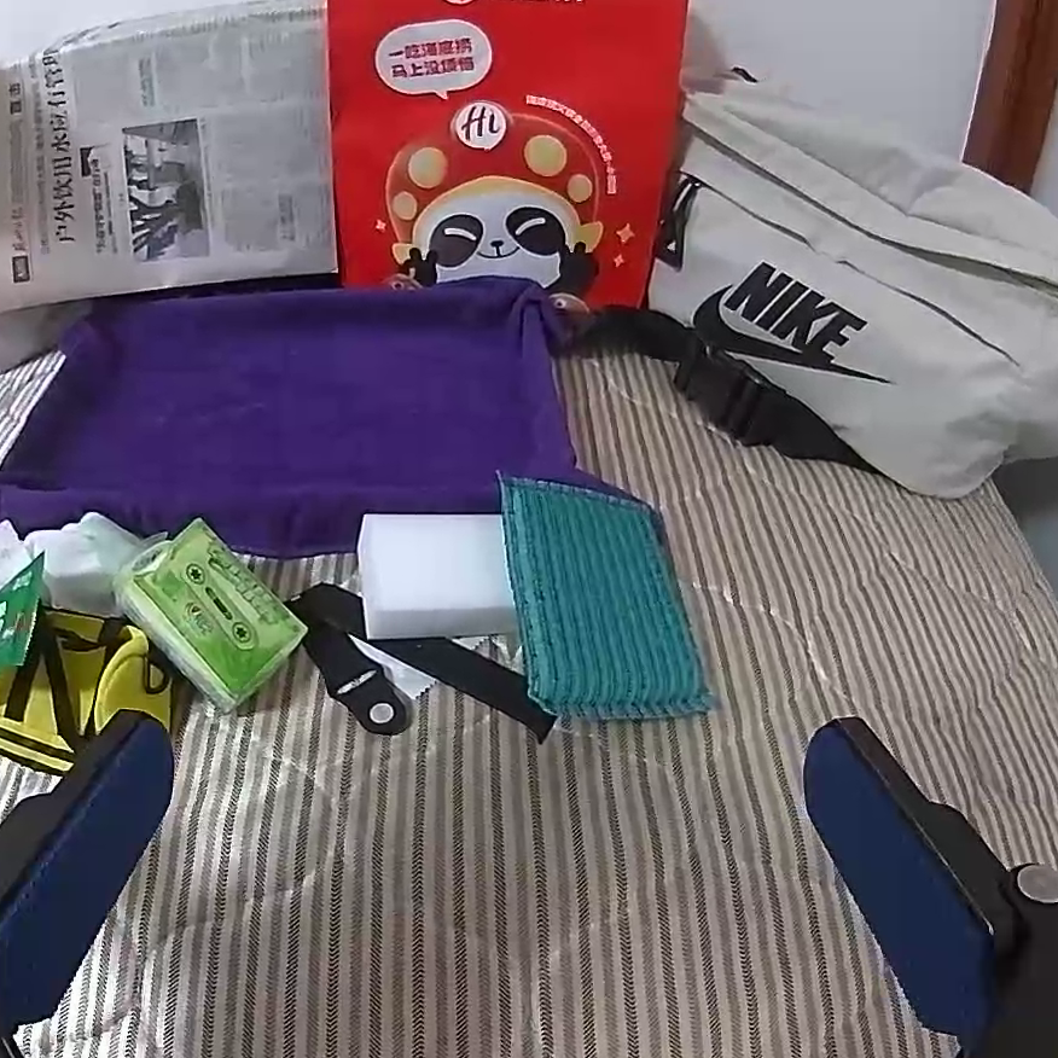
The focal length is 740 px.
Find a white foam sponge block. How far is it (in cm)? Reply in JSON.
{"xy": [430, 569], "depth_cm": 33.1}
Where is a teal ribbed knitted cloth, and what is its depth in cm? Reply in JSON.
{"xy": [598, 608], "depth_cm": 32.3}
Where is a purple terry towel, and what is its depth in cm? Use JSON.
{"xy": [269, 417], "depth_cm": 45.8}
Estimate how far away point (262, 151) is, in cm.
45.3
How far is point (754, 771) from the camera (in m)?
0.30
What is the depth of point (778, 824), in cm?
28.2
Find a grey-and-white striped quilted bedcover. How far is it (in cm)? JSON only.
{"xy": [458, 983], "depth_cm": 23.6}
